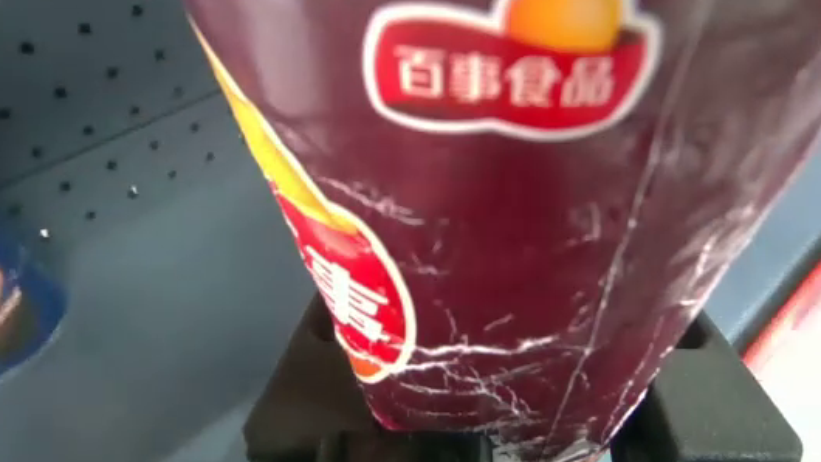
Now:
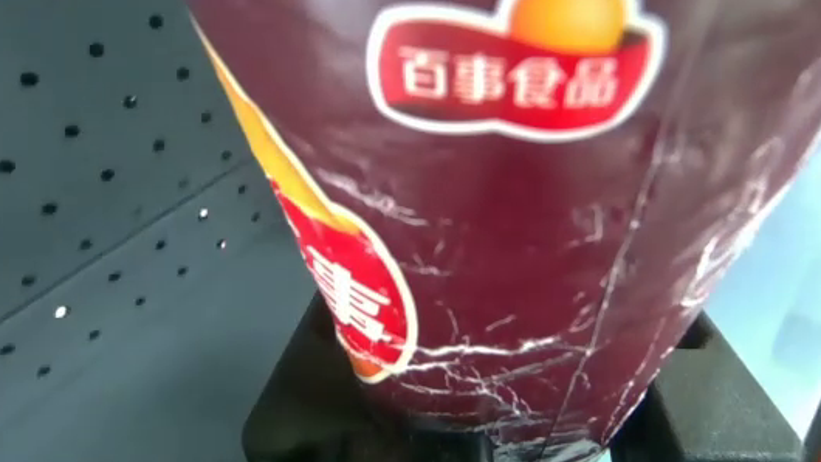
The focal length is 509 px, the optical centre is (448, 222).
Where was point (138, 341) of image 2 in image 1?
[249, 170]
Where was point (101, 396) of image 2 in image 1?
[218, 206]
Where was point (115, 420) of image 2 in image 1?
[229, 224]
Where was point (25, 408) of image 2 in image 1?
[163, 202]
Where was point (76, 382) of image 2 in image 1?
[200, 191]
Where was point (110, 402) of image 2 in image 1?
[225, 211]
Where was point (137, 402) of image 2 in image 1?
[246, 214]
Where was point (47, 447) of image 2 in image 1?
[177, 235]
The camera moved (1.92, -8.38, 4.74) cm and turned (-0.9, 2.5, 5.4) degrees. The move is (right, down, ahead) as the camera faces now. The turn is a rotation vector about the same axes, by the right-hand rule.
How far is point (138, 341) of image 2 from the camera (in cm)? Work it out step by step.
Same point in image 1: (249, 170)
Lens distortion: small
With the camera's turn undone = (249, 170) rotated by (0.9, -2.5, -5.4) degrees = (218, 181)
Shift in y = 181 - 341 = -160 px
Pixels from centre = 181 - 222 = -41 px
Depth = (focal length · move down - pixels from centre · move ahead) / shift = (509 · (-8.38) - (-41) · 4.74) / (-160) = (-4265.42 - (-194.34)) / (-160) = -4071.08 / (-160) = 25.4 cm
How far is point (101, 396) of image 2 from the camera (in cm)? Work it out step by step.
Same point in image 1: (218, 206)
Lens distortion: small
With the camera's turn undone = (218, 206) rotated by (0.9, -2.5, -5.4) degrees = (190, 221)
Shift in y = 221 - 396 = -175 px
Pixels from centre = 221 - 222 = -1 px
Depth = (focal length · move down - pixels from centre · move ahead) / shift = (509 · (-8.38) - (-1) · 4.74) / (-175) = (-4265.42 - (-4.74)) / (-175) = -4260.68 / (-175) = 24.3 cm
